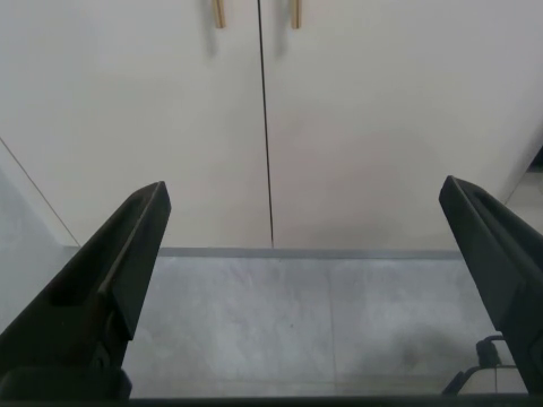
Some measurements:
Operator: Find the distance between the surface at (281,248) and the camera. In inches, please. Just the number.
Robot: 26.8
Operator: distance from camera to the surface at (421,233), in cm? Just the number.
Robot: 64.0
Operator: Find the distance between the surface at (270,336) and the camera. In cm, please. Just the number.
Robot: 68.8
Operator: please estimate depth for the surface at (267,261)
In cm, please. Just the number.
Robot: 78.7
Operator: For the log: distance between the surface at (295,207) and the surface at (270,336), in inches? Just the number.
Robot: 10.4
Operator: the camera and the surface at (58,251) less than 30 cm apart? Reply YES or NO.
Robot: NO
